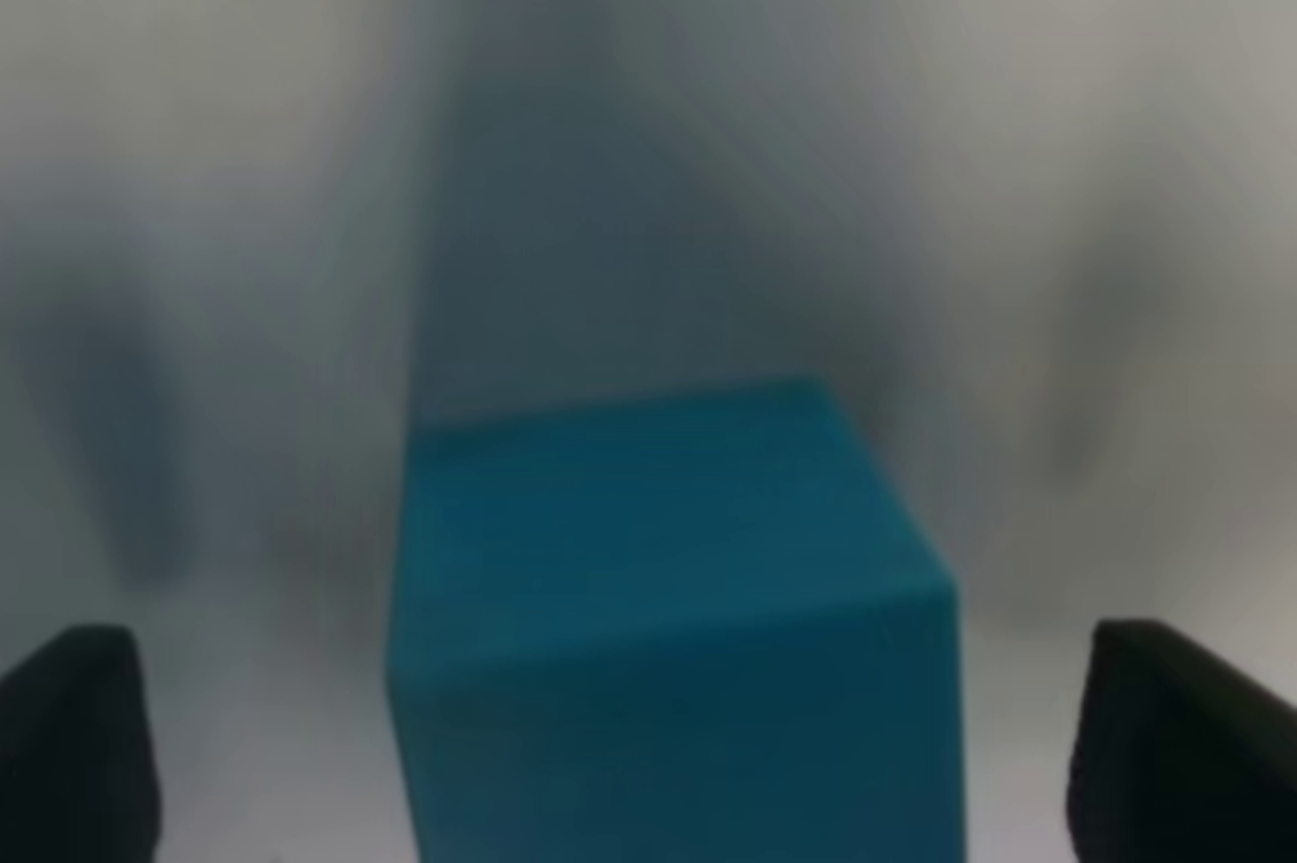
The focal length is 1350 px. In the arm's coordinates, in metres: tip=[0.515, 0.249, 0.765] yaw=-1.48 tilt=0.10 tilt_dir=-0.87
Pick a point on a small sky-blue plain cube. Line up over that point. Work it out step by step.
Small sky-blue plain cube: pixel (670, 650)
Going straight down, the gripper lands at: (633, 666)
Error right in the image ≈ 0.000 m
Error up in the image ≈ 0.018 m
Image right, in the arm's axes = (cos(yaw), sin(yaw)) = (cos(-1.48), sin(-1.48)) = (0.091, -0.996)
Image up, in the arm's axes = (-sin(yaw), cos(yaw)) = (0.996, 0.091)
Move = error right × image right + error up × image up = 0.000 × (0.091, -0.996) + 0.018 × (0.996, 0.091) = (0.018, 0.002) m
New position = tip + move = (0.515, 0.249) + (0.018, 0.002) = (0.533, 0.251) m
Length of the move = √(0.018² + 0.002²) = 0.018 m
Lined up to begin with (within 0.02 m)? 0.018 < 0.02, so yes
